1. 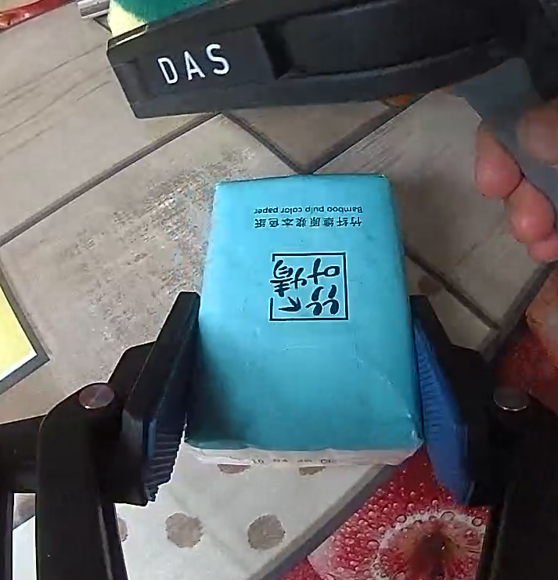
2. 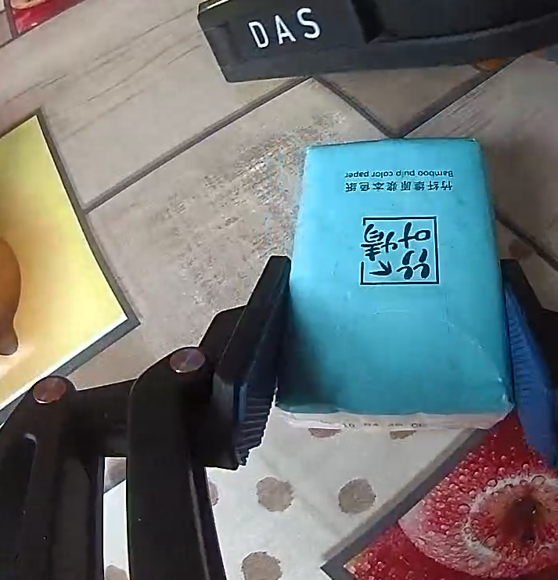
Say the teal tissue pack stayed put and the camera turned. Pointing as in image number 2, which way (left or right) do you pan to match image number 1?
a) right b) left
a) right
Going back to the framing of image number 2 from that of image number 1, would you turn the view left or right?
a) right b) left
b) left
